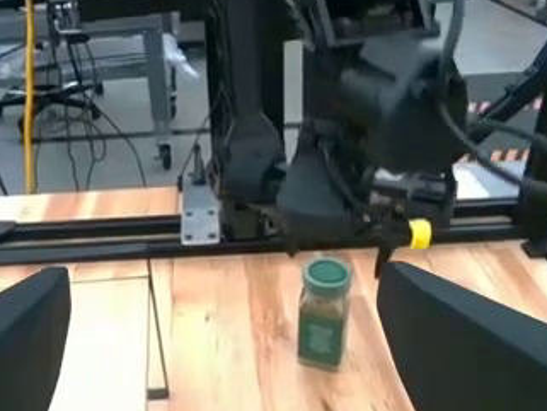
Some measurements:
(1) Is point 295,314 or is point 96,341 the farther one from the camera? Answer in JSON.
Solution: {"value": "point 295,314"}
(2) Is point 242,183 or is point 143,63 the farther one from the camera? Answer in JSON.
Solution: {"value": "point 143,63"}
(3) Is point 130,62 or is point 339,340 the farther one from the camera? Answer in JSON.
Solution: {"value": "point 130,62"}
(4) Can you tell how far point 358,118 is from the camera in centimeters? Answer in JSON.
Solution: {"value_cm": 36.8}
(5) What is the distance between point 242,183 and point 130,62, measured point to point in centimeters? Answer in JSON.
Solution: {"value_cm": 178.2}
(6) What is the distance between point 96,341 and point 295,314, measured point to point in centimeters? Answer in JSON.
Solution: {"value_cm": 29.2}
